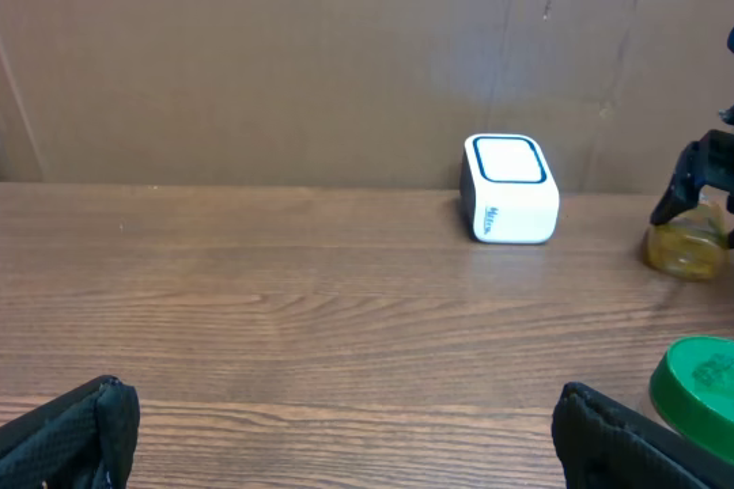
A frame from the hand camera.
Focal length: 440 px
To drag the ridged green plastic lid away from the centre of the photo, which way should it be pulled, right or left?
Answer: right
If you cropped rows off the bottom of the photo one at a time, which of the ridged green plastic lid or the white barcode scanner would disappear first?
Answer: the ridged green plastic lid
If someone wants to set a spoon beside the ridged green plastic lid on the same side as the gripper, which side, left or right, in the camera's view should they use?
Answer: left
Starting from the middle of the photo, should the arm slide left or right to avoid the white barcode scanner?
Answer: left
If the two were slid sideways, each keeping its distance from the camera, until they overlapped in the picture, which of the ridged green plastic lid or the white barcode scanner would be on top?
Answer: the ridged green plastic lid
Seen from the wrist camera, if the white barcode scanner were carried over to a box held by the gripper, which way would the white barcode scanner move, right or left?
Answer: left
